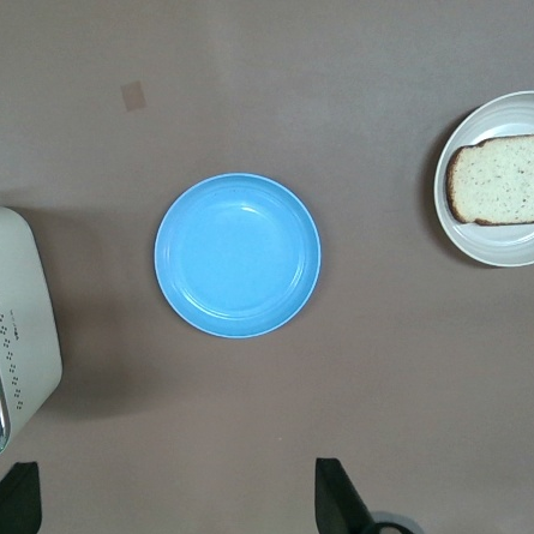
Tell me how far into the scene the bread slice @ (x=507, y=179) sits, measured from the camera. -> I'd estimate 53.9 cm.
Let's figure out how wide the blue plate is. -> It measures about 19.9 cm.
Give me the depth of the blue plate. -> Approximately 57.0 cm.
